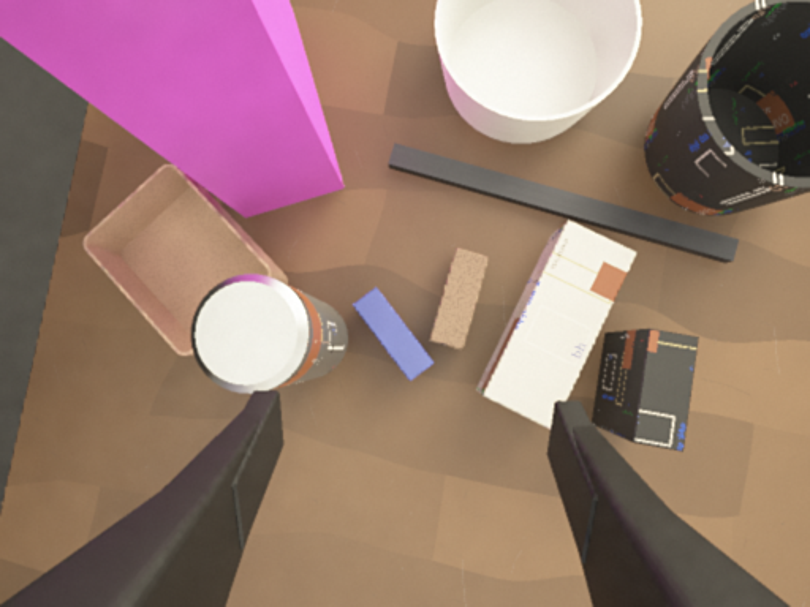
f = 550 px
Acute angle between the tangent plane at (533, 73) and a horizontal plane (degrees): 0
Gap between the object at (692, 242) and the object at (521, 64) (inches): 0.9
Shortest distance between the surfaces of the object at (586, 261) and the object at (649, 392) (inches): 0.6
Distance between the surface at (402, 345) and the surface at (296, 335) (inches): 4.6
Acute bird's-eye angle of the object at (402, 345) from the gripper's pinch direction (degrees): 51
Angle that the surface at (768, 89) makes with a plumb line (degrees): 5
